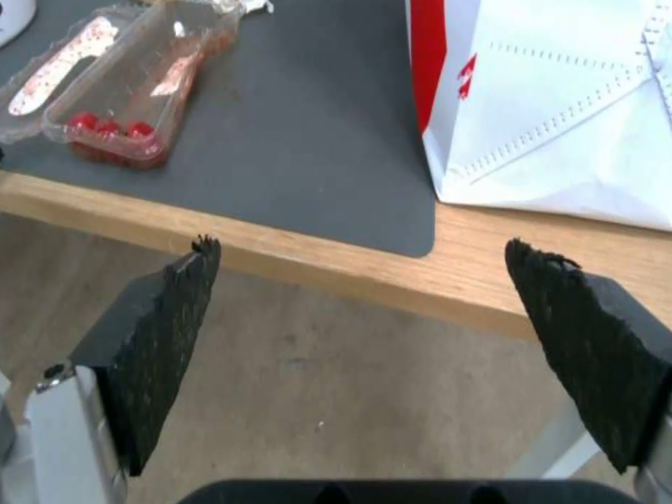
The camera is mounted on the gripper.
> What is the direct line distance between the surface at column 210, row 165 and the surface at column 348, row 308? Tell me briefly.
Estimated: 83.3 cm.
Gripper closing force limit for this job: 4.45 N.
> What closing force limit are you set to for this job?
4.45 N
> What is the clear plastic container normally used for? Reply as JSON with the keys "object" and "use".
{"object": "clear plastic container", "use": "holding food"}
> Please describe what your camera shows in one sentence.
Two black gripper fingers are in front of a wooden-edged table with a dark grey mat, a clear plastic container with a few red round items in it, and a white and red paper bag.
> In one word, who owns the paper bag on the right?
Unknown
